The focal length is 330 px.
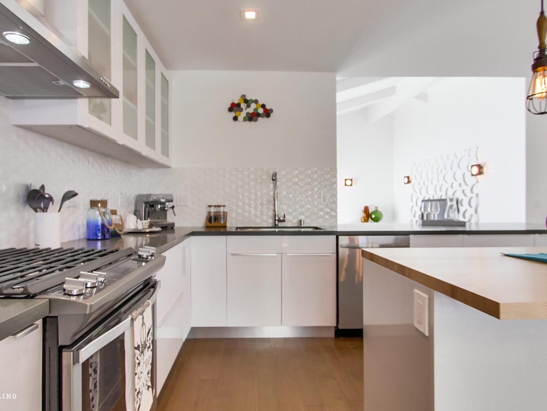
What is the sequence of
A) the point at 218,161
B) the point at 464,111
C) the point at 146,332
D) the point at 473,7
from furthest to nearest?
the point at 464,111
the point at 218,161
the point at 473,7
the point at 146,332

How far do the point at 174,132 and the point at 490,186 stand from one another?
12.2 feet

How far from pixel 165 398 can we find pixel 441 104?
568 cm

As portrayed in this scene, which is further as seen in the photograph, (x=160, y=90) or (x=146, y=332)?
(x=160, y=90)

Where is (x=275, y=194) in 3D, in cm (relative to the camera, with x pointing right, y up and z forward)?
(1, 11, 314)

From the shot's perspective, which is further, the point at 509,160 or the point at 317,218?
the point at 509,160

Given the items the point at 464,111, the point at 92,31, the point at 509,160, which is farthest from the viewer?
the point at 464,111

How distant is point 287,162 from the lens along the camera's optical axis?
319cm

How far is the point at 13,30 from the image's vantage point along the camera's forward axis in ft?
2.76

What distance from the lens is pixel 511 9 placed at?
2.44 metres

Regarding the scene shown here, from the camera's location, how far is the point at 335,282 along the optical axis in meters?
2.63

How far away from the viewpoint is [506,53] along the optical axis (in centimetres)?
305

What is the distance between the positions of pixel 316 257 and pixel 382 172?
18.5 ft

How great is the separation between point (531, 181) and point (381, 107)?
4.44 metres

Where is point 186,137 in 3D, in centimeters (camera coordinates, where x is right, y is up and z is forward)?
(-84, 65, 311)

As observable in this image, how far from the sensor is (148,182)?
3.05 meters

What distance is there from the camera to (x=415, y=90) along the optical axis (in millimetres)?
6071

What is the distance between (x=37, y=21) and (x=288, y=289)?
2.23 meters

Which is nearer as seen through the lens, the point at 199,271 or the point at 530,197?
the point at 199,271

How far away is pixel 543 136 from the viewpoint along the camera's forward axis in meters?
3.67

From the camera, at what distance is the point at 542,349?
3.10ft

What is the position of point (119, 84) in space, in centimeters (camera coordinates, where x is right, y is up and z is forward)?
(-83, 65, 172)

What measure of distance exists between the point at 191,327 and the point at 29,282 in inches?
81.0
